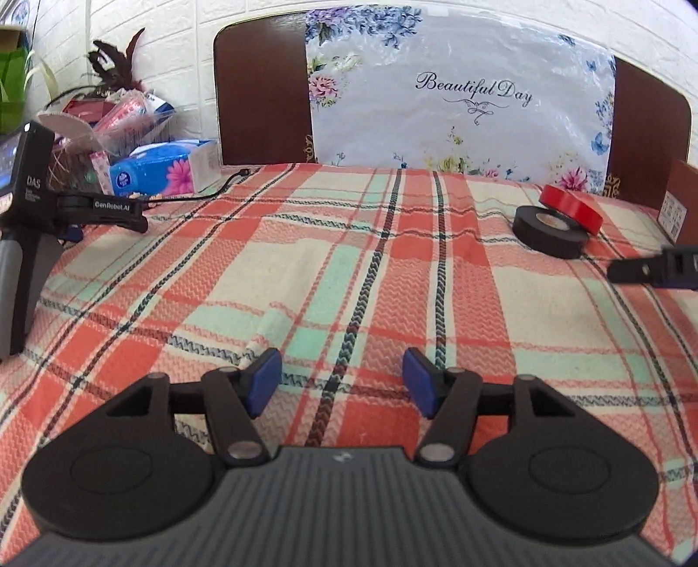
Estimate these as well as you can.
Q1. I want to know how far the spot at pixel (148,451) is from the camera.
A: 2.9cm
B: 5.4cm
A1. B

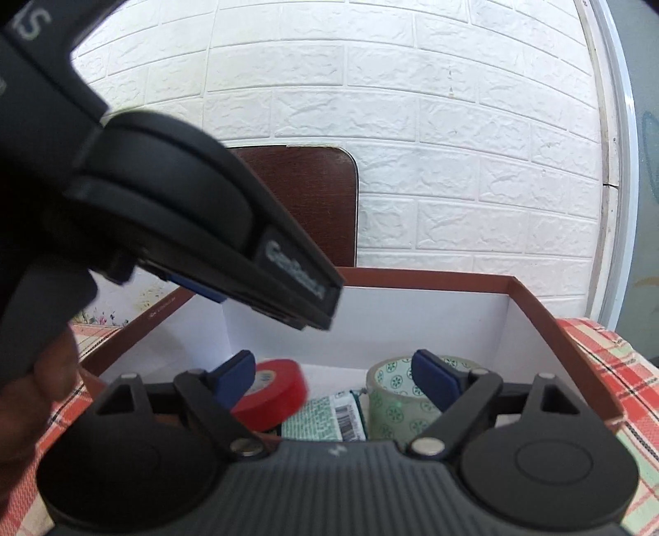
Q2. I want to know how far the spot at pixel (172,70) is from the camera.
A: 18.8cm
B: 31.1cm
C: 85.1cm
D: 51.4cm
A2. B

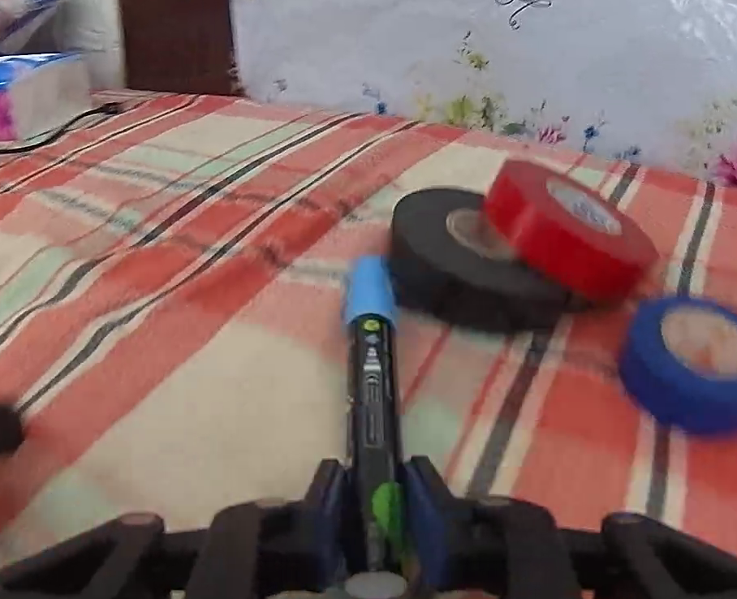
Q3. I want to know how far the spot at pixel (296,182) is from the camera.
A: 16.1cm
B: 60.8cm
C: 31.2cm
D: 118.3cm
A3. C

